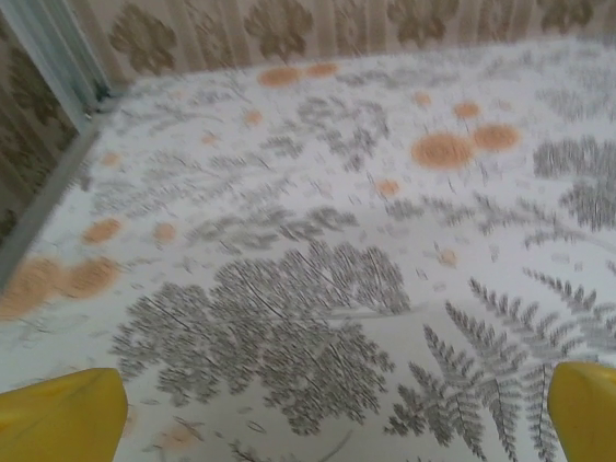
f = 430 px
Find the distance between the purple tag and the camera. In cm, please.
I can't find the purple tag in this picture.
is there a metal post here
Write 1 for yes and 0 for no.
1
